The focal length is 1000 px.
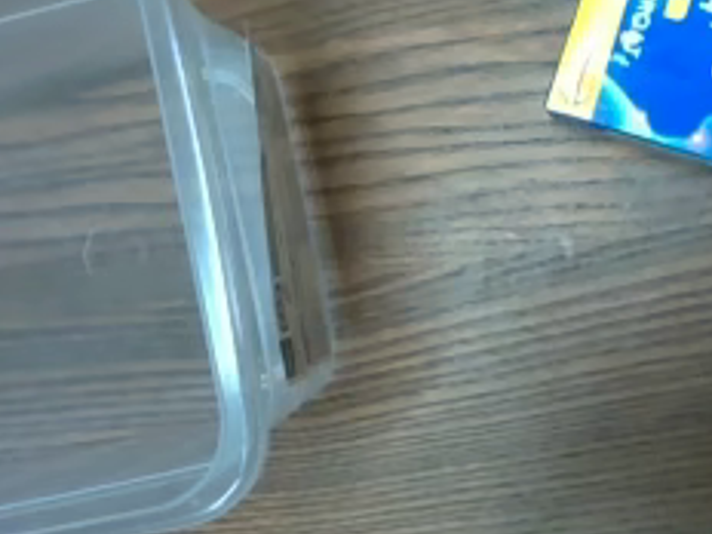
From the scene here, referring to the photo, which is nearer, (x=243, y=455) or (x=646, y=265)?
(x=243, y=455)

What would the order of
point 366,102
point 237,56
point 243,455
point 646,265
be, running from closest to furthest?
point 243,455 < point 237,56 < point 646,265 < point 366,102

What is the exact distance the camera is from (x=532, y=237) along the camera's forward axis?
0.292 metres

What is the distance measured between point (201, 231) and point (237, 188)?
0.84 inches

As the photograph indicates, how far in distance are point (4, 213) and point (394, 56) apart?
14.1cm

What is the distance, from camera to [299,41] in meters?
0.308

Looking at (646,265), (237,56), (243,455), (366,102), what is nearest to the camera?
(243,455)

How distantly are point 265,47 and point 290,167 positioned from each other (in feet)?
0.133

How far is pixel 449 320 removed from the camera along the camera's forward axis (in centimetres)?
30.0

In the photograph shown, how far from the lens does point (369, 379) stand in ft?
1.012

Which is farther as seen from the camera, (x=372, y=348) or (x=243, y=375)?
(x=372, y=348)

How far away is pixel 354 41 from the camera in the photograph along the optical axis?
0.996 ft

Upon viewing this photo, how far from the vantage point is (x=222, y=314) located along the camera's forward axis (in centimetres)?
21.6

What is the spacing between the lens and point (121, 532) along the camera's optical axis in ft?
0.732

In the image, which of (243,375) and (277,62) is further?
(277,62)

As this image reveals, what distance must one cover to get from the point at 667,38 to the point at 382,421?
141 mm

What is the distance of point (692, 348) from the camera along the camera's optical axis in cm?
28.1

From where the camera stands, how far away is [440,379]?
0.991 ft

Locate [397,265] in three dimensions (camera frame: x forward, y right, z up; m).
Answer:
(0.304, 0.013, 0.001)

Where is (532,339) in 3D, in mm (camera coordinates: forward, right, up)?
(294, 53, -21)

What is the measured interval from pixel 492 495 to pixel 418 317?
0.057 meters

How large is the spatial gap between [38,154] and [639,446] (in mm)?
211

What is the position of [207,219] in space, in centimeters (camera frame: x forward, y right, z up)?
(21.5, -3.1, 1.0)
